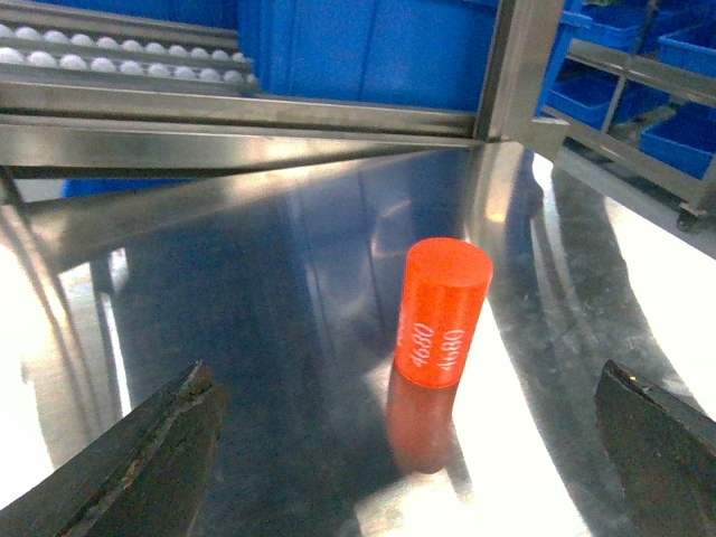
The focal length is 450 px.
- Which is the far one, point (508, 24) or point (171, 517)?
= point (508, 24)
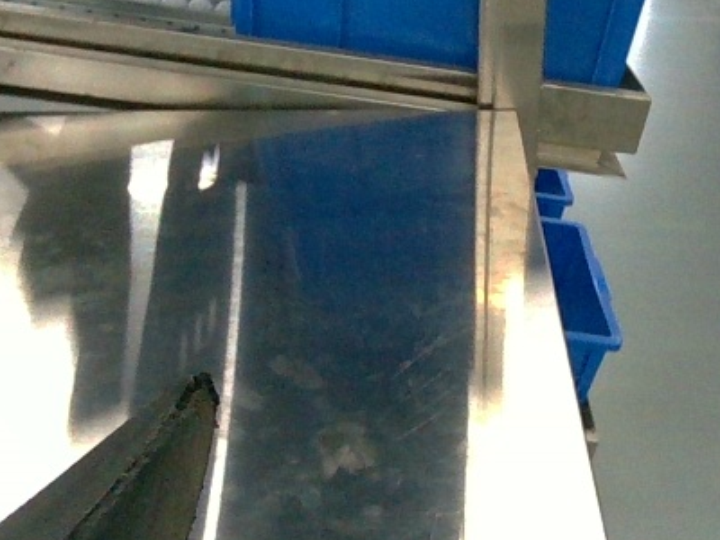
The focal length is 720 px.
- Which is the far one, point (393, 333) or point (603, 26)?
= point (603, 26)
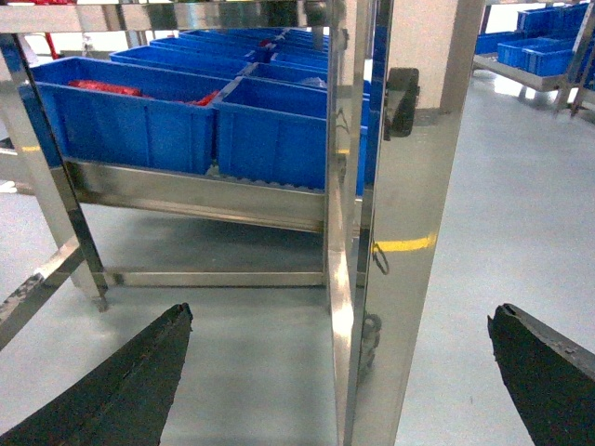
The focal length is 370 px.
- Which is the far one, point (181, 307) or point (112, 395)?
= point (181, 307)
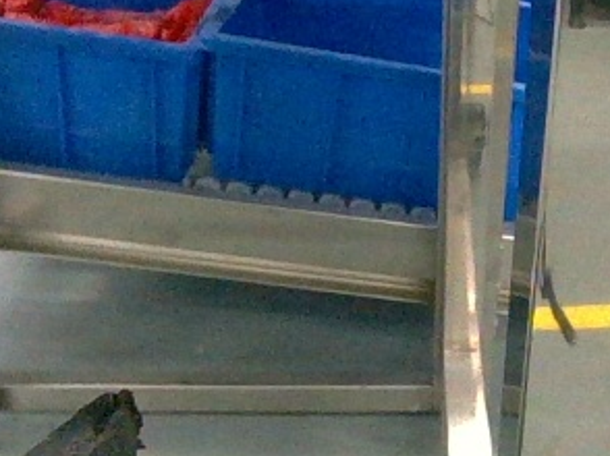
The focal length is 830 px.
- Which is the far one, point (127, 3) or point (69, 454)?
= point (127, 3)
